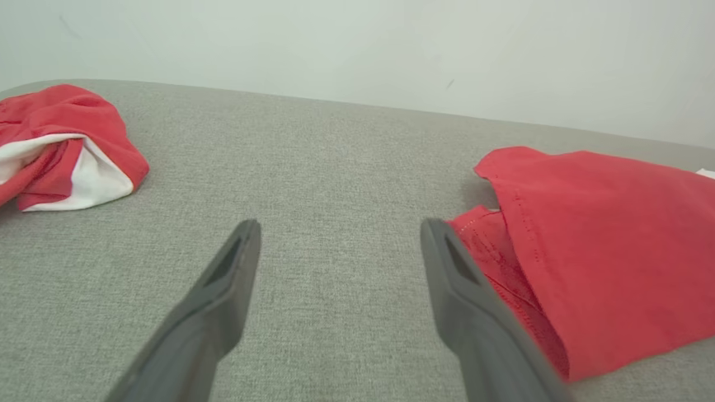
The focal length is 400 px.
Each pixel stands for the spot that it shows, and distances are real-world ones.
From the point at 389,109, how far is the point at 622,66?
0.48m

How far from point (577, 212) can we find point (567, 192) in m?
0.02

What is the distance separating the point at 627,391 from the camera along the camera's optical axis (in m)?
0.22

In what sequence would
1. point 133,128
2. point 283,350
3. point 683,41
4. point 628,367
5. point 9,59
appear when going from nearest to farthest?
point 283,350 → point 628,367 → point 133,128 → point 9,59 → point 683,41

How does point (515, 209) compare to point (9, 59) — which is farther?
point (9, 59)

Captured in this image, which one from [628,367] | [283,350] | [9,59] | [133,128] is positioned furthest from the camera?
[9,59]

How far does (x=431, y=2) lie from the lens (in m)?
0.61

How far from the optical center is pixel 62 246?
21.9 centimetres

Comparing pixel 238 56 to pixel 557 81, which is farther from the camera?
pixel 557 81

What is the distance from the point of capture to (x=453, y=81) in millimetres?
675

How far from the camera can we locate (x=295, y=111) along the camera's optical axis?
16.57 inches

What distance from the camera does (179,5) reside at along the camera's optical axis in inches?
22.12

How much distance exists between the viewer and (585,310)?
22.7 cm

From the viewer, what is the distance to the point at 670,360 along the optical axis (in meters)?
0.23

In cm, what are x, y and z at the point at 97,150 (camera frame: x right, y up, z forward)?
(-16.6, 3.3, 24.6)

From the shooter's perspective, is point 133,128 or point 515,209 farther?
point 133,128

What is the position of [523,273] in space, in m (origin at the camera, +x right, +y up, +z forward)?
(0.097, -0.043, 0.238)

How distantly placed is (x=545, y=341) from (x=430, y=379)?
0.07 metres

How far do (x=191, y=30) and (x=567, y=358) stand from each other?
2.004 feet

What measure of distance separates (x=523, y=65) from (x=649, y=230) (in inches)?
19.16

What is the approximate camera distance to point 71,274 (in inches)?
8.10

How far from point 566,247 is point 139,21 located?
2.012ft

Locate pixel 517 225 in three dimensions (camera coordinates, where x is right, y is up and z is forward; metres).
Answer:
(0.100, -0.015, 0.255)
